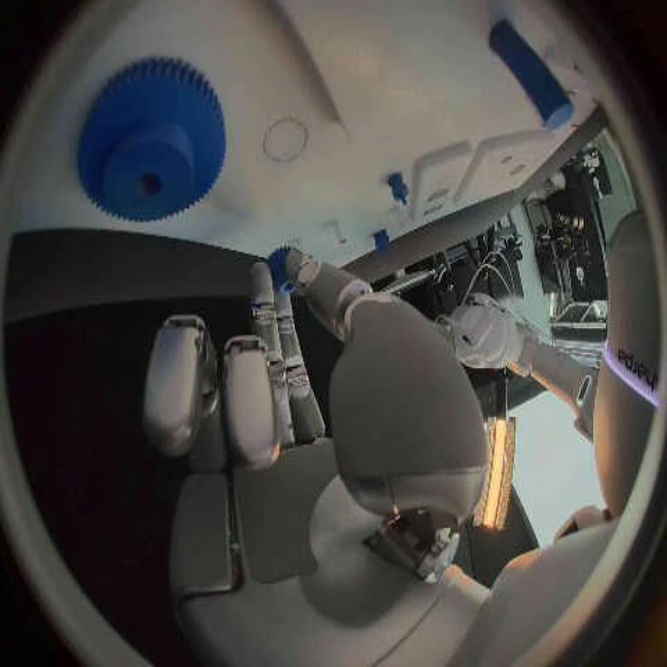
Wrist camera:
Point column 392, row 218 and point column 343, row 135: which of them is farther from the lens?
Point column 392, row 218
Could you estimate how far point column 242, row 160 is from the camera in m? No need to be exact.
About 0.08 m
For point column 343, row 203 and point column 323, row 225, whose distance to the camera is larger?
Point column 323, row 225
